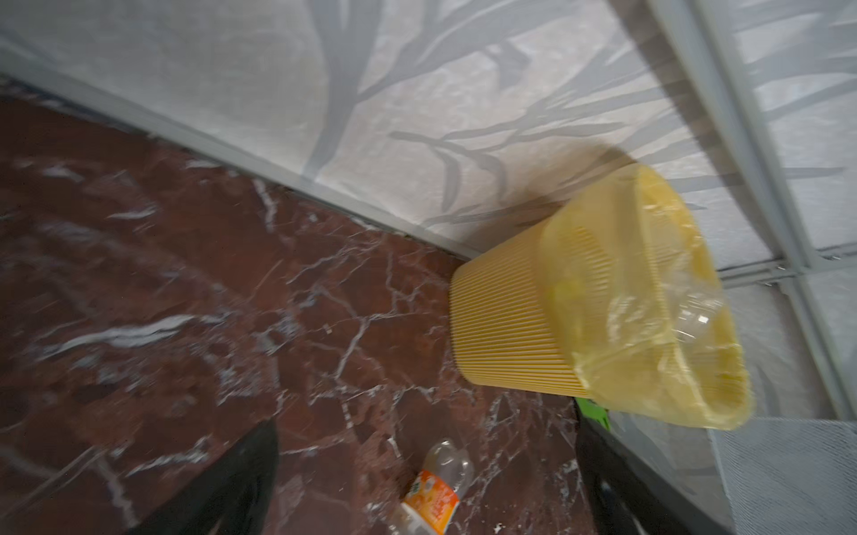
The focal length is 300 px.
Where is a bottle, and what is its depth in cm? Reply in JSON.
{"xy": [426, 508], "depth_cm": 34.5}
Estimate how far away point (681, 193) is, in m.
0.440
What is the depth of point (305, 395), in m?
0.348
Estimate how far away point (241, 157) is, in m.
0.376
